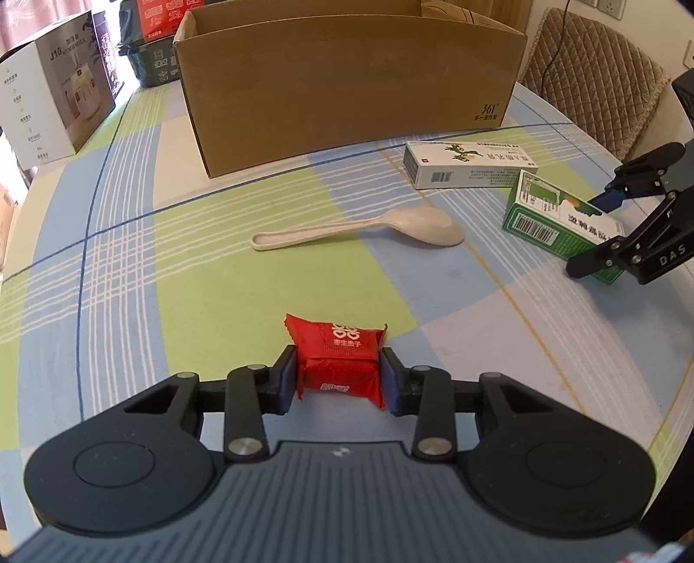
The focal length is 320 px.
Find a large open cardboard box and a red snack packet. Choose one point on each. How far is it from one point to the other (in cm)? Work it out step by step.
Large open cardboard box: pixel (347, 78), depth ≈ 22.7 cm
Red snack packet: pixel (338, 360), depth ≈ 13.8 cm
Gap in the image plane ≈ 19.6 cm
Depth gap = 22.7 - 13.8 = 8.9 cm
Distance = √(gap in the image plane² + depth gap²) = √(19.6² + 8.9²) = 21.5 cm
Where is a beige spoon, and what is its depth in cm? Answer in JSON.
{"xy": [369, 225], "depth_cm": 21.8}
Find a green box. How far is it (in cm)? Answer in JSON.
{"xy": [547, 217], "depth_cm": 20.7}
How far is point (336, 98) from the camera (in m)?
0.241
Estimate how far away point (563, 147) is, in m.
0.333
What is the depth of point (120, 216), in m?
0.235
